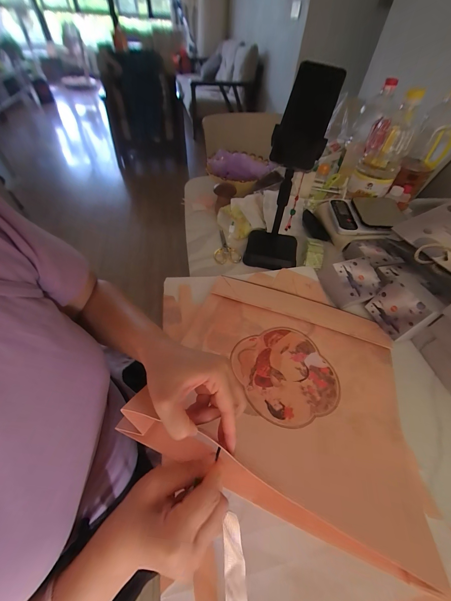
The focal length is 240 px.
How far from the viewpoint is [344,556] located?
10.11 inches

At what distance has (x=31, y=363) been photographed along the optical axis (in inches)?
8.10

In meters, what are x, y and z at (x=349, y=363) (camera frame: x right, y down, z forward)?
(0.206, 0.105, 0.390)

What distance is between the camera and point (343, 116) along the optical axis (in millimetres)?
1183

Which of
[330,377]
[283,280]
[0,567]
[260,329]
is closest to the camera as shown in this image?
[0,567]

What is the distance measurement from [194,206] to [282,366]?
1.818ft

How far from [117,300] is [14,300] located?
155 millimetres

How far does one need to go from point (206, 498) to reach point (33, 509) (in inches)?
5.53

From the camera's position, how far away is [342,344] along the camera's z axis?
412 millimetres

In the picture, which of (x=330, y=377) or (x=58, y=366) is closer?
(x=58, y=366)

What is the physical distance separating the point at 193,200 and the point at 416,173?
62.8cm

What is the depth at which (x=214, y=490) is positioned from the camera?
214 mm

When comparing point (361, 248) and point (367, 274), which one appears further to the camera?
point (361, 248)

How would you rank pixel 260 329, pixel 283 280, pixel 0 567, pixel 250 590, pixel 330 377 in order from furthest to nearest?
pixel 283 280, pixel 260 329, pixel 330 377, pixel 250 590, pixel 0 567

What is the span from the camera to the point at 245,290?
0.49 m

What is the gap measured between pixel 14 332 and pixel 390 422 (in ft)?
1.51

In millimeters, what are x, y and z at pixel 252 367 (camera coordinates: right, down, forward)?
(43, 107, 378)

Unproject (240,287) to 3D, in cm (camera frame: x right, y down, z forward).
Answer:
(3.1, -2.8, 50.3)

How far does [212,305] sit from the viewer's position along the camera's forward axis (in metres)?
0.46

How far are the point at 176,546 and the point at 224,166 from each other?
0.83 meters

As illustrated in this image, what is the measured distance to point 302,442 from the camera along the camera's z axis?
297 millimetres

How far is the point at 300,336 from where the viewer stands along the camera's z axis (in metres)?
0.42

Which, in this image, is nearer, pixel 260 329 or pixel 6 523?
pixel 6 523
